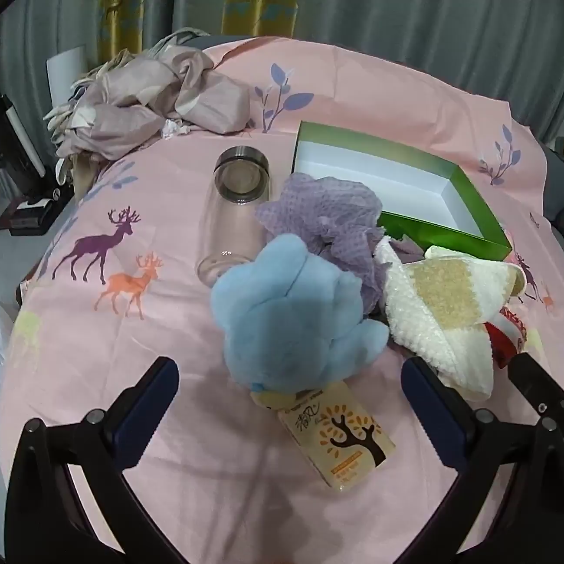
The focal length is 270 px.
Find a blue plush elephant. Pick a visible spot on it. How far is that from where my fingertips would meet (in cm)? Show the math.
Where the fingertips would meet: pixel (292, 353), depth ≈ 13.1 cm
Blue plush elephant: pixel (288, 310), depth ≈ 15.2 cm
Ahead = object depth − fingertip depth = 15.2 − 13.1 = 2.1 cm
Right of the fingertips ≈ -0.2 cm
Down from the fingertips ≈ -2.0 cm
Straight-line distance = √(ahead² + right² + down²) = √(2.1² + (-0.2)² + (-2.0)²) = 2.9 cm
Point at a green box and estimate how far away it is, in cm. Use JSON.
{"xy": [430, 202], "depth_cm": 37.9}
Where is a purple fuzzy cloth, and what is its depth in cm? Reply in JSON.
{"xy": [334, 214], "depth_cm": 16.9}
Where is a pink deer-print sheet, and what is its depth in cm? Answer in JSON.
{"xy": [227, 486], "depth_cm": 13.8}
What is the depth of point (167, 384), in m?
0.094
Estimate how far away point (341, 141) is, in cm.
35.1
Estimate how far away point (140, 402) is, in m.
0.072
